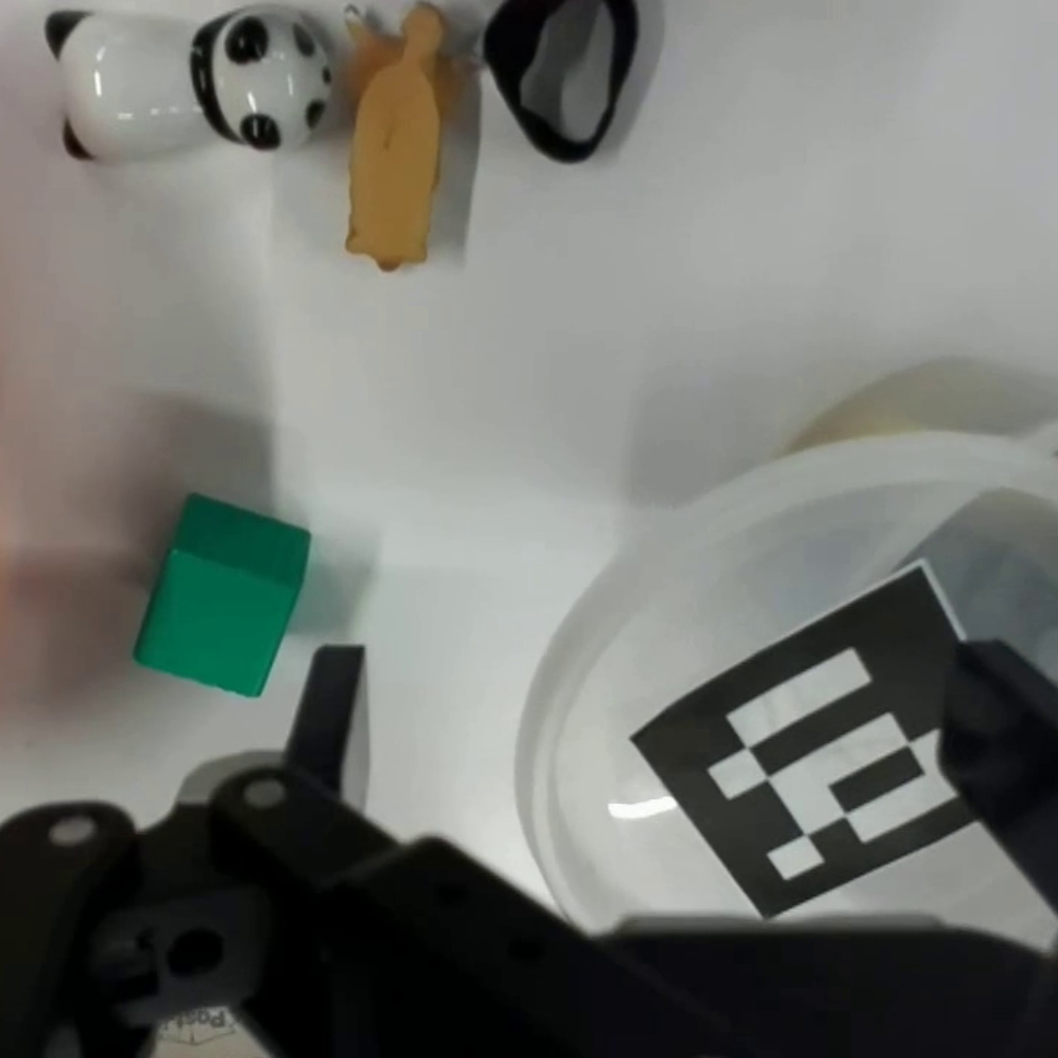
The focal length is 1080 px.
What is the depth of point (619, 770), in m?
0.201
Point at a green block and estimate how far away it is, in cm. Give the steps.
Location: (224, 600)
Endpoints: (196, 683), (253, 511)
Apparent size = √((253 - 196)² + (683 - 511)²) = 181 px
True size ≈ 4.0 cm
Distance from the camera = focal length × true size / apparent size = 1080 × 4.0 / 181 = 23.9 cm
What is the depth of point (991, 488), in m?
0.177
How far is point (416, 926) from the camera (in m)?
0.087
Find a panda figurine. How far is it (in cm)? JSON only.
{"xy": [143, 88], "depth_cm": 19.9}
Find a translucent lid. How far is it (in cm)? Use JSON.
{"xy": [747, 587], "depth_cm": 18.5}
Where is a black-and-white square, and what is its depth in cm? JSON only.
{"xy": [813, 744], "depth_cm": 19.7}
